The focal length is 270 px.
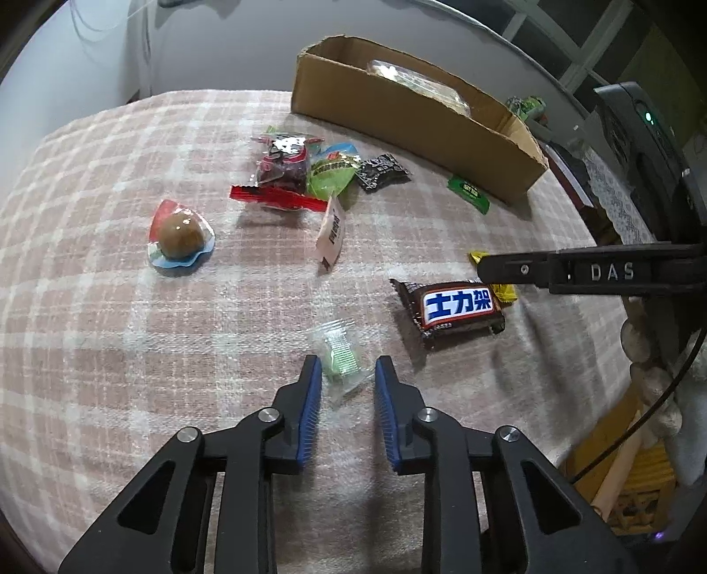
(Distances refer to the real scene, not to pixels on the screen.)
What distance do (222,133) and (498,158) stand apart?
0.799 feet

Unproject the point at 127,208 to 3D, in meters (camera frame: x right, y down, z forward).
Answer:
(-0.148, -0.057, 0.131)

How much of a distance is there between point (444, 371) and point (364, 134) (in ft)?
0.700

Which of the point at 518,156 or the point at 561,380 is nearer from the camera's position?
the point at 561,380

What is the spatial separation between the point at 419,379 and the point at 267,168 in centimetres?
14.3

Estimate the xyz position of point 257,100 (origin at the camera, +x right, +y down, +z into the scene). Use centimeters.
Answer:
(-9.2, -19.6, 21.3)

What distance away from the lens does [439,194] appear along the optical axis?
21.3cm

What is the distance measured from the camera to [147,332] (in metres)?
0.107

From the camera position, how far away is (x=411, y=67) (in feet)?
0.856

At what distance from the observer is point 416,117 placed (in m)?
0.191

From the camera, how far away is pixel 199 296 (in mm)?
124

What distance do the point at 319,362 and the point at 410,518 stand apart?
0.097 m

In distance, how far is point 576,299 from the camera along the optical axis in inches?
8.46

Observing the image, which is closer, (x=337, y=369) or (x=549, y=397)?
(x=337, y=369)

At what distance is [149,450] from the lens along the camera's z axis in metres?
0.084

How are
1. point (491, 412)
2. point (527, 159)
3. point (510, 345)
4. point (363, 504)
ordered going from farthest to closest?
point (527, 159) > point (510, 345) > point (491, 412) > point (363, 504)

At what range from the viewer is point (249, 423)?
0.072m
